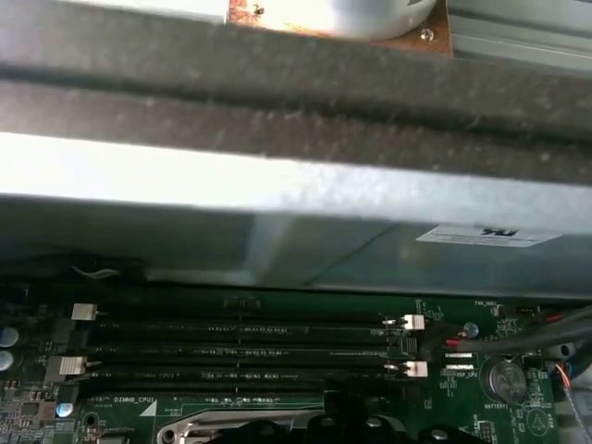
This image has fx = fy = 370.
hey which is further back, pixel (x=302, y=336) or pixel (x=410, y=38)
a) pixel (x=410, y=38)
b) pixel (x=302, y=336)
a) pixel (x=410, y=38)
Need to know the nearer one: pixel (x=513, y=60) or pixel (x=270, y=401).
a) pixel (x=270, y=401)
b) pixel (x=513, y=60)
a) pixel (x=270, y=401)
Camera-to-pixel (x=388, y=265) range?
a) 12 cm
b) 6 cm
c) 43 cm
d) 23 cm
a) 12 cm
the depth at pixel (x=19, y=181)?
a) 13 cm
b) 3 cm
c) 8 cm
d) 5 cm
b) 3 cm
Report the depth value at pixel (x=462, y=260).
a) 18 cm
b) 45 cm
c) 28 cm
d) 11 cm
d) 11 cm
